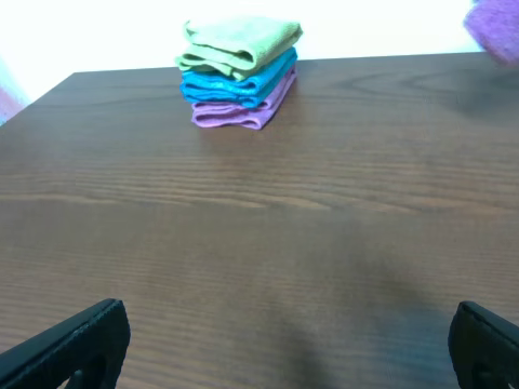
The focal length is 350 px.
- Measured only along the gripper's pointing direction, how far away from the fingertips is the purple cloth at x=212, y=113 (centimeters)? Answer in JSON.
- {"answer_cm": 37.7}
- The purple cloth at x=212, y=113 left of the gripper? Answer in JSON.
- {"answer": true}
